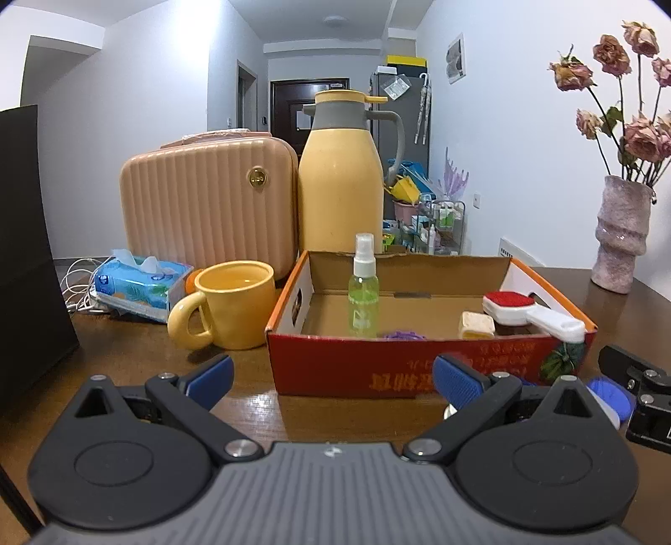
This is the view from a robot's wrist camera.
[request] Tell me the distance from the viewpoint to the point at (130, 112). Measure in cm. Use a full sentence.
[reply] The distance from the camera to the point at (130, 112) comes out to 218.4 cm.
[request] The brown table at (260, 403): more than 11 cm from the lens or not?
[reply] yes
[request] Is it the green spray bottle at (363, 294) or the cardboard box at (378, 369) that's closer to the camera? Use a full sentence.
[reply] Looking at the green spray bottle at (363, 294) and the cardboard box at (378, 369), the camera sits closer to the cardboard box.
